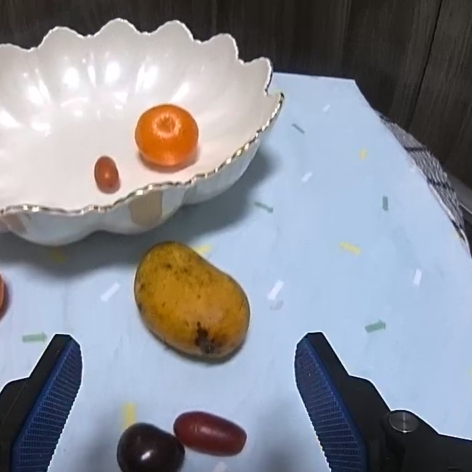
In image coordinates where y increases downward, which object has the bigger y value: the dark plum at (149, 454) or the mango at (192, 299)?
Options: the dark plum | the mango
the dark plum
Reading the picture upward from its lower edge, which comes last, the mango at (192, 299) or the dark plum at (149, 454)?
Options: the dark plum | the mango
the mango
